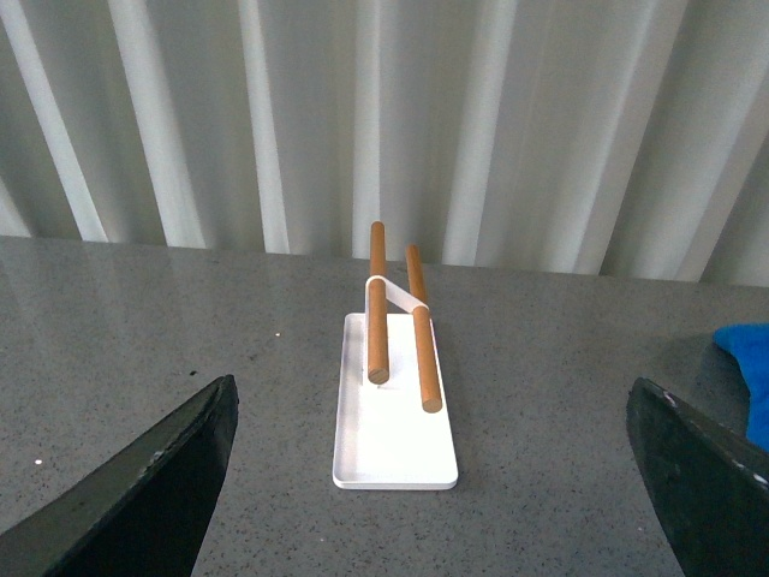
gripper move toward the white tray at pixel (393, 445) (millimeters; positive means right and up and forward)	0, -267, 232
